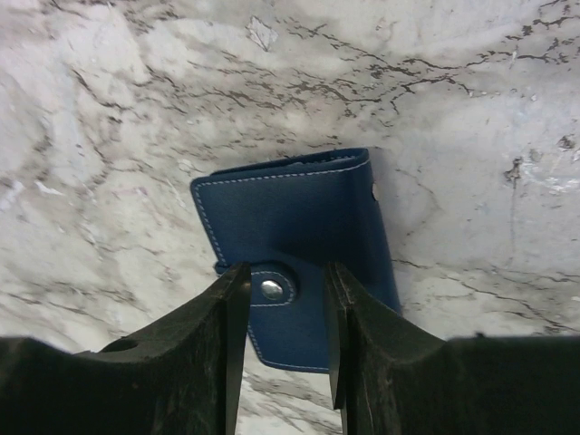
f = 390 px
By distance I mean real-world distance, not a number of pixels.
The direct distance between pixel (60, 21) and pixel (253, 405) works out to 9.2 inches.
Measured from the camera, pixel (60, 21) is 6.5 inches away.
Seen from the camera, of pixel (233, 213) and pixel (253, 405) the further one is pixel (253, 405).
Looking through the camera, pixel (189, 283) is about 8.6 inches away.
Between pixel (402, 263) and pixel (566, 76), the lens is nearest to pixel (566, 76).
